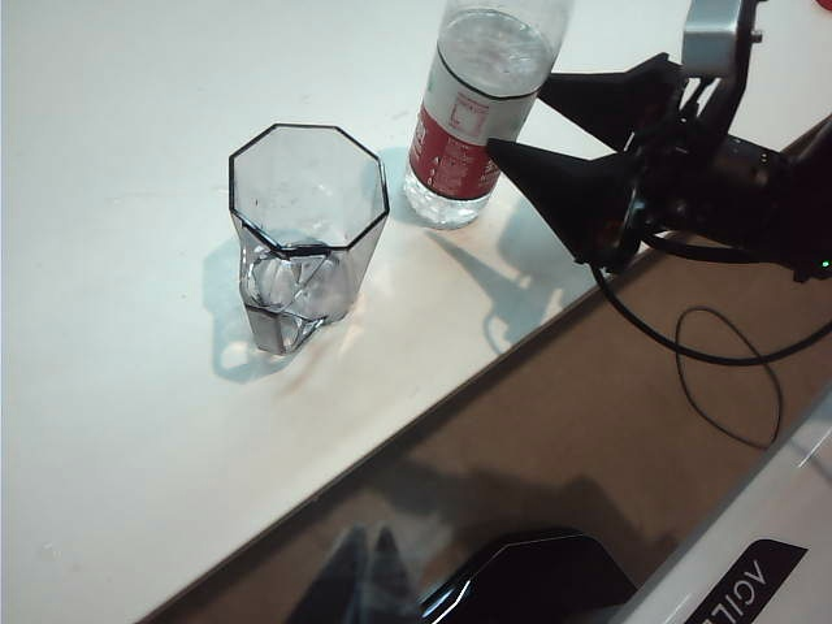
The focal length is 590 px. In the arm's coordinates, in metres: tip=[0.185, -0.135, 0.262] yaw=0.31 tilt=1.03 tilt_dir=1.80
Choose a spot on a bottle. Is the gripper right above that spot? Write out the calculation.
Bottle: at (498, 48)
Going straight down, the gripper lands at: (333, 620)
Offset right in the picture ≈ 0.054 m
Offset up in the picture ≈ 0.255 m
Picture right, in the arm's axes = (cos(yaw), sin(yaw)) = (cos(0.31), sin(0.31)) = (0.952, 0.305)
Picture up, in the arm's axes = (-sin(yaw), cos(yaw)) = (-0.305, 0.952)
Move = offset right × picture right + offset up × picture up = 0.054 × (0.952, 0.305) + 0.255 × (-0.305, 0.952) = (-0.026, 0.259) m
New position = tip + move = (0.185, -0.135) + (-0.026, 0.259) = (0.159, 0.124) m
Distance to move = √((-0.026)² + 0.259²) = 0.260 m
Lined up (within 0.02 m)? 0.260 ≥ 0.02, so no
